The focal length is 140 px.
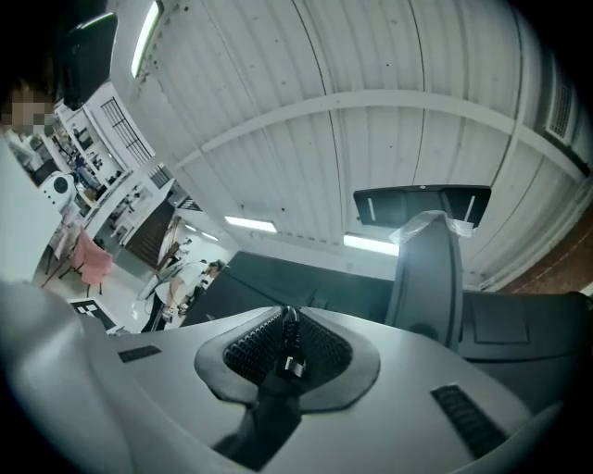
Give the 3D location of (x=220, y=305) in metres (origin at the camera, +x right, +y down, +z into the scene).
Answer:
(-0.231, 0.215, 0.393)

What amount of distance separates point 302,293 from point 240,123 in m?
1.852

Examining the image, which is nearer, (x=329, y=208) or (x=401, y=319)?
(x=401, y=319)

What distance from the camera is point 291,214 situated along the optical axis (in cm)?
228.2

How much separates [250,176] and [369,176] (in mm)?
1583

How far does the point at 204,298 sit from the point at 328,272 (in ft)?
1.534

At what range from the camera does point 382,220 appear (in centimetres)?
29.9

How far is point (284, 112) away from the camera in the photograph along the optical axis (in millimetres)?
914

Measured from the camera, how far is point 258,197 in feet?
7.505

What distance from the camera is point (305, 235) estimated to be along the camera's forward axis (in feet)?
8.637

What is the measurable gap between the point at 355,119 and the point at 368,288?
49.71 inches

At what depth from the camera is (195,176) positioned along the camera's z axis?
101.49 inches

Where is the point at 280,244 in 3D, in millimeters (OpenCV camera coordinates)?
(-310, 184, 3405)

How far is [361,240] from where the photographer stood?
4.608ft

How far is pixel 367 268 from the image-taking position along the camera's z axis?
7.776 feet

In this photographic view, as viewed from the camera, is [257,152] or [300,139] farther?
[257,152]

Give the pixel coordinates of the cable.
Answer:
(289,348)
